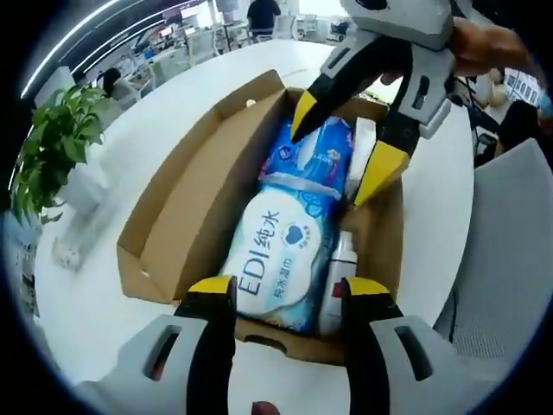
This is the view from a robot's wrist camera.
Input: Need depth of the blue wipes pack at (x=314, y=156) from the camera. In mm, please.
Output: 198 mm
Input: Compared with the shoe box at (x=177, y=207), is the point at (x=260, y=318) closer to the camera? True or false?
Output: true
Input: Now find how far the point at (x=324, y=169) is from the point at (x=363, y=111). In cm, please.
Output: 12.0 cm
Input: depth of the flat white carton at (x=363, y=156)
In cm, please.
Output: 18.9 cm
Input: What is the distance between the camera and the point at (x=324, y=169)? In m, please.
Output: 0.193 m
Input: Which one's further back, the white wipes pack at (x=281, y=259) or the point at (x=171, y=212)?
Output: the point at (x=171, y=212)
